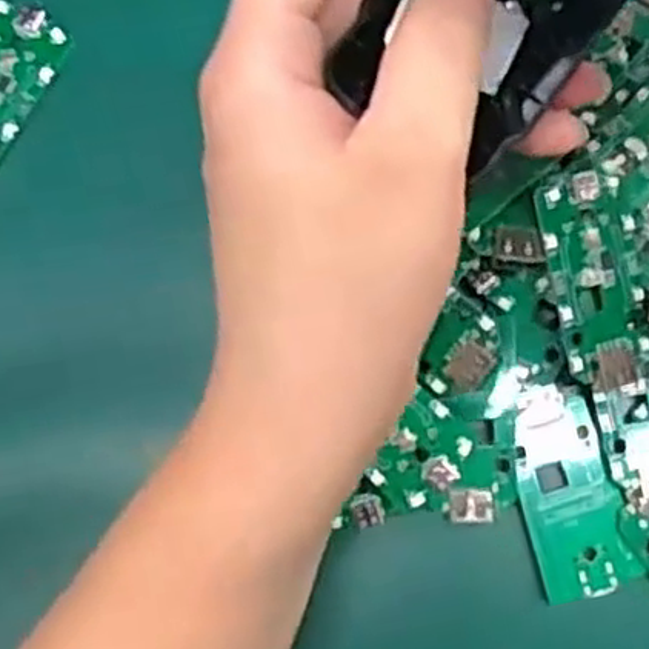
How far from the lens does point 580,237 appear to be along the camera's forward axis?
301 millimetres

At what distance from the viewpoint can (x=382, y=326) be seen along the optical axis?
201mm

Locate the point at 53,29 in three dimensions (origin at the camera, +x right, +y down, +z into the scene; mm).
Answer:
(-89, -98, 346)

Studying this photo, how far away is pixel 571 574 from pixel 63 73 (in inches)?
9.02

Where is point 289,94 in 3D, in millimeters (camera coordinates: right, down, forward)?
(-7, -45, 203)

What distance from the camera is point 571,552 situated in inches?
12.28

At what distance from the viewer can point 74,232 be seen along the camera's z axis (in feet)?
1.181

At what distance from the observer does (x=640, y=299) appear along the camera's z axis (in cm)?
31.0

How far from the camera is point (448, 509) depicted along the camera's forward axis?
31.5 cm

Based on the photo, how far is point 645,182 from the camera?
307 mm

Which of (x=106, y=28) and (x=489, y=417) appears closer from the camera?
(x=489, y=417)

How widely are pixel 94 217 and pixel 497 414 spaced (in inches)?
6.06

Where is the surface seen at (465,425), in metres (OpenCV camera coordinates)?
(0.043, 0.031, 0.315)

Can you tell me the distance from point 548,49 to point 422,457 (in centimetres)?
13.6

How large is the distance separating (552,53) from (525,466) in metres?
0.138

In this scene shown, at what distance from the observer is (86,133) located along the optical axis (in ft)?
1.162

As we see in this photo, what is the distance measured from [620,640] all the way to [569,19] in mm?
188

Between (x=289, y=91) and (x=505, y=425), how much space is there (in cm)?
15.1

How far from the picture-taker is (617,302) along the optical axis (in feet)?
1.008

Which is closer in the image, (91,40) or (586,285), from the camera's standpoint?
(586,285)

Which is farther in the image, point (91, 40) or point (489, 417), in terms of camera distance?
point (91, 40)
